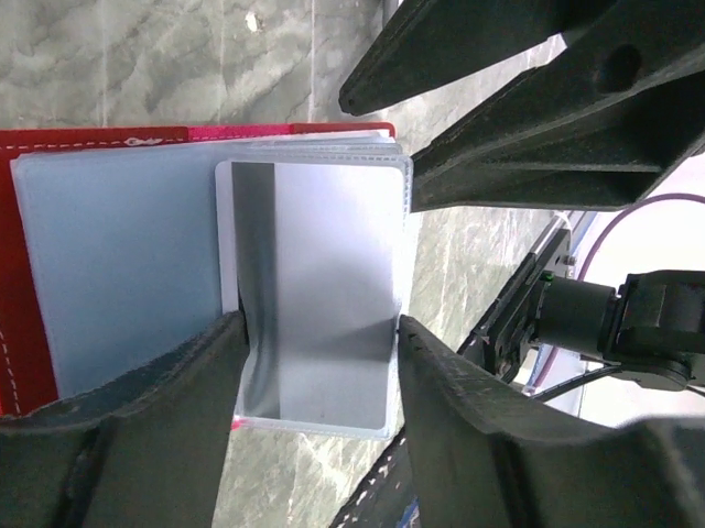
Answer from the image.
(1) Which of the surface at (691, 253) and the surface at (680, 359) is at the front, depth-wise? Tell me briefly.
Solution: Should be the surface at (680, 359).
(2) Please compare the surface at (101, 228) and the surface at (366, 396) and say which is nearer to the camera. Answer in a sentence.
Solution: It looks like the surface at (101, 228) is nearer.
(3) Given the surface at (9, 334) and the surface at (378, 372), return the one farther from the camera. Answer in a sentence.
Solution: The surface at (378, 372), it's more distant.
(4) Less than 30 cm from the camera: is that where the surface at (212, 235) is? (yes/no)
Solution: Yes
